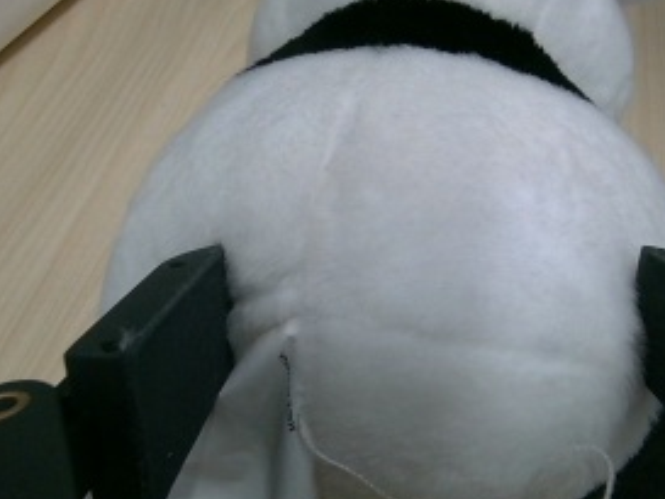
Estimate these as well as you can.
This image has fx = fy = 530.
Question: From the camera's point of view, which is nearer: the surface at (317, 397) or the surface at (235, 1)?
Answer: the surface at (317, 397)

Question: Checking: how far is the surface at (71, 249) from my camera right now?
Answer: about 0.244 m

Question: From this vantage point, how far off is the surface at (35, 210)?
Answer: about 0.257 m

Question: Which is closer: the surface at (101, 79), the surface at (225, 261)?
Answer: the surface at (225, 261)

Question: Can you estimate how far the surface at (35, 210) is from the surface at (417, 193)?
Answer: about 0.228 m

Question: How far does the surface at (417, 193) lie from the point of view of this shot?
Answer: about 0.087 m

